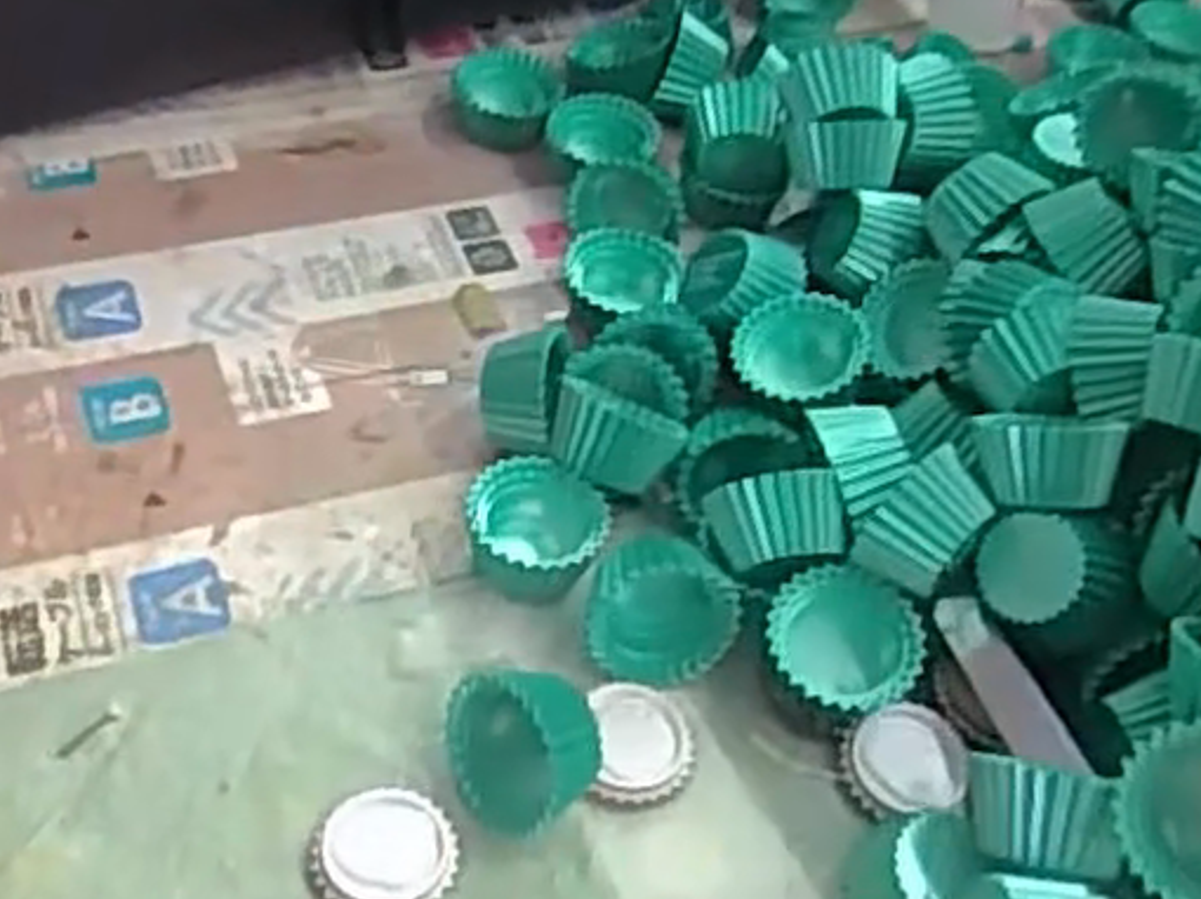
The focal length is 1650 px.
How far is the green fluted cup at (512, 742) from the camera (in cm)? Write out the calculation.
Opposite edges: (518, 667), (518, 838)
Real size ~ 3.4 cm
Size in pixels = 838 - 667 = 171 px
Distance = focal length * real size / size in pixels = 1650 * 3.4 / 171 = 32.8 cm
